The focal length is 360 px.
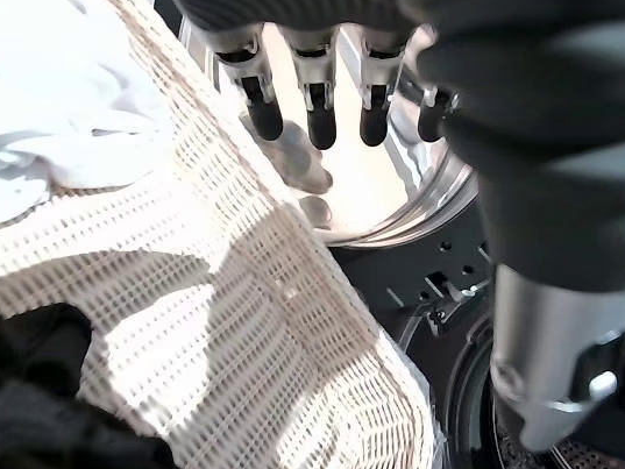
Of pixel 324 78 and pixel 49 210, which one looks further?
pixel 49 210

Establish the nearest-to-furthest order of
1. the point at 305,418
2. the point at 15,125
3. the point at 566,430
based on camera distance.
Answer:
the point at 566,430, the point at 15,125, the point at 305,418

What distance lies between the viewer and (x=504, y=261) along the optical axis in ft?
0.23

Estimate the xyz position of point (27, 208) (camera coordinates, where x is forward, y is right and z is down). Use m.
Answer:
(0.232, -0.174, -0.016)

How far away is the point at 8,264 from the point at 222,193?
14.5 cm

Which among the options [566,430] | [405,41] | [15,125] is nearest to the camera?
[566,430]

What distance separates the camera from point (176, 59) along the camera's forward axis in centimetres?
28.2

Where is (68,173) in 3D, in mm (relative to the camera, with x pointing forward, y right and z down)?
(245, -158, -39)

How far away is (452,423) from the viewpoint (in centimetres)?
43.4

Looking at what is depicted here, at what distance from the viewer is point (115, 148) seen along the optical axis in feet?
0.89

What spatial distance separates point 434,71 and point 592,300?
0.05 m

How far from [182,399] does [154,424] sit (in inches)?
0.88

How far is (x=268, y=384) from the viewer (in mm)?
297

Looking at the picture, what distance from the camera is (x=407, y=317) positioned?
435 mm

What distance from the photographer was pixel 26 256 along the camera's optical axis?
22.5cm

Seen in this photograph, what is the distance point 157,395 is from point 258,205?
0.15 meters

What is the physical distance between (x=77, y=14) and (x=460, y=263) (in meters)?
0.38

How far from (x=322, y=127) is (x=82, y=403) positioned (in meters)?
0.16

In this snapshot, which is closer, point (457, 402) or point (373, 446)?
point (373, 446)

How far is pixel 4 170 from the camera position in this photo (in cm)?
22.3

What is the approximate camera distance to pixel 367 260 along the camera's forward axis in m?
0.40

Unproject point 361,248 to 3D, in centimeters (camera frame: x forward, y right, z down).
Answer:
(39.4, 5.4, 1.5)
